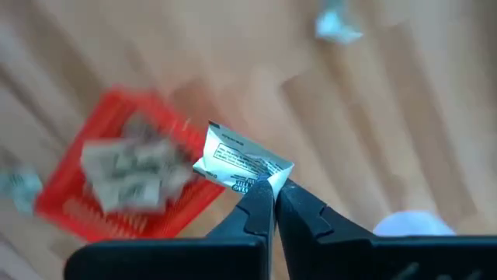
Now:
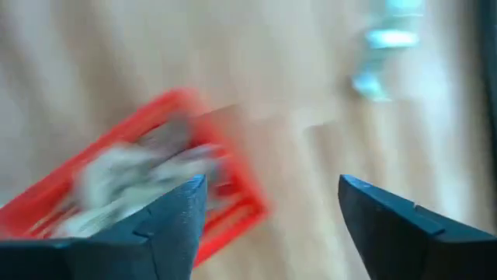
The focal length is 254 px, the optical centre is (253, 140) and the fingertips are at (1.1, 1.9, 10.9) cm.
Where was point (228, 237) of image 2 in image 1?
[199, 209]
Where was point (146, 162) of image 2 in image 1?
[130, 148]
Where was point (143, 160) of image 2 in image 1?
[126, 147]
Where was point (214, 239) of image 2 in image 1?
[188, 213]
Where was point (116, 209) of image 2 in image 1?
[129, 188]
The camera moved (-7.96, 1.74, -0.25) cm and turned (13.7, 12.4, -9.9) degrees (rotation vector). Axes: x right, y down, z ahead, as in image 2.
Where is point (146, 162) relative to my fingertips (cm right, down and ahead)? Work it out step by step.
In image 1: (130, 148)
Lens distortion: small
Corrected for the turn = (130, 148) rotated by (-13.7, -12.4, 9.9) degrees = (43, 185)
Disparity in x = 43 − 146 = -103 px
Pixels from centre = 43 − 253 = -210 px
Depth = (focal length × move right − pixels from centre × move ahead) / disparity = (254 × (-7.96) − (-210) × (-0.25)) / (-103) = (-2021.84 − 52.5) / (-103) = -2074.34 / (-103) = 20.1 cm
Right of the camera = (x − centre x) × depth / focal length = (146 − 253) × 20.1 / 254 = -8.5 cm
Down from the camera = (y − centre y) × depth / focal length = (162 − 140) × 20.1 / 254 = 1.7 cm
From the fingertips = (right, down, depth) − fingertips = (-8.5, 1.7, 20.1) − (1.1, 1.9, 10.9) = (-9.6, -0.2, 9.2) cm
Between the fingers? no
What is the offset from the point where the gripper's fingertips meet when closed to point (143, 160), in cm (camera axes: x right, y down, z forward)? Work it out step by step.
In image 1: (126, 147)
Lens distortion: small
Corrected for the turn = (126, 147) rotated by (-13.7, -12.4, 9.9) degrees = (38, 183)
Disparity in x = 38 − 143 = -105 px
Pixels from centre = 38 − 253 = -215 px
Depth = (focal length × move right − pixels from centre × move ahead) / disparity = (254 × (-7.96) − (-215) × (-0.25)) / (-105) = (-2021.84 − 53.75) / (-105) = -2075.59 / (-105) = 19.8 cm
Right of the camera = (x − centre x) × depth / focal length = (143 − 253) × 19.8 / 254 = -8.6 cm
Down from the camera = (y − centre y) × depth / focal length = (160 − 140) × 19.8 / 254 = 1.6 cm
From the fingertips = (right, down, depth) − fingertips = (-8.6, 1.6, 19.8) − (1.1, 1.9, 10.9) = (-9.7, -0.3, 8.9) cm
Between the fingers? no
